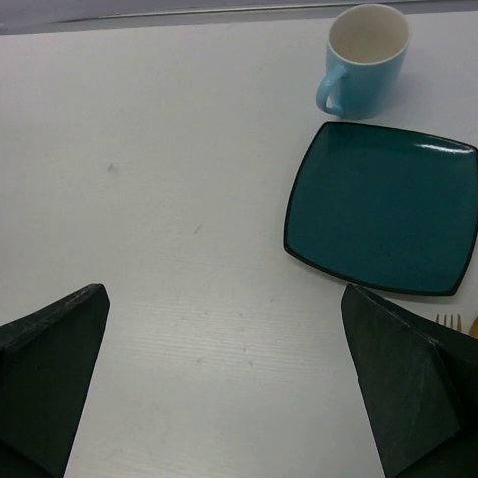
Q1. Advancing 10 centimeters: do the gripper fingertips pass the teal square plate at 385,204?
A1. No

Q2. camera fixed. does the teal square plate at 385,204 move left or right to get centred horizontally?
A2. left

